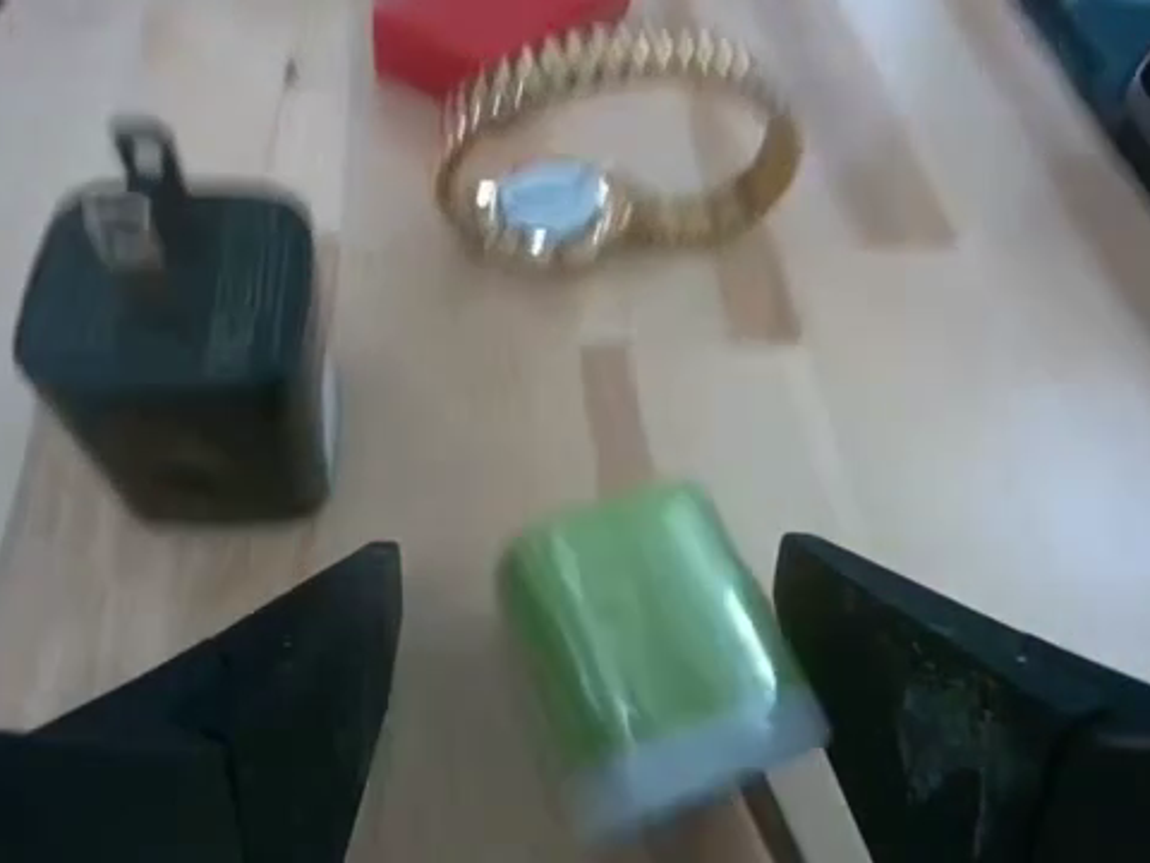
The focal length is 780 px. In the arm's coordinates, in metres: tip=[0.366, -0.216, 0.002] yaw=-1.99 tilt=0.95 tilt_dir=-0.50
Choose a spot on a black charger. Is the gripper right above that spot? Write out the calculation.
Black charger: at (188, 348)
Where the gripper would land: (599, 575)
Offset right in the image ≈ -0.051 m
Offset up in the image ≈ 0.011 m
Image right, in the arm's axes = (cos(yaw), sin(yaw)) = (cos(-1.99), sin(-1.99)) = (-0.407, -0.913)
Image up, in the arm's axes = (-sin(yaw), cos(yaw)) = (0.913, -0.407)
Move = offset right * image right + offset up * image up = -0.051 * (-0.407, -0.913) + 0.011 * (0.913, -0.407) = (0.031, 0.042) m
New position = tip + move = (0.366, -0.216) + (0.031, 0.042) = (0.397, -0.174) m
Length of the move = sqrt(0.031^2 + 0.042^2) = 0.052 m
Lined up (within 0.02 m)? 0.052 >= 0.02, so no
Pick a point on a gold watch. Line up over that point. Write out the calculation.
Gold watch: at (609, 166)
Where the gripper would land: (599, 575)
Offset right in the image ≈ 0.008 m
Offset up in the image ≈ 0.098 m
Image right, in the arm's axes = (cos(yaw), sin(yaw)) = (cos(-1.99), sin(-1.99)) = (-0.407, -0.913)
Image up, in the arm's axes = (-sin(yaw), cos(yaw)) = (0.913, -0.407)
Move = offset right * image right + offset up * image up = 0.008 * (-0.407, -0.913) + 0.098 * (0.913, -0.407) = (0.086, -0.047) m
New position = tip + move = (0.366, -0.216) + (0.086, -0.047) = (0.452, -0.263) m
Length of the move = sqrt(0.086^2 + (-0.047)^2) = 0.098 m
Lined up to begin with (within 0.02 m)? 0.098 >= 0.02, so no
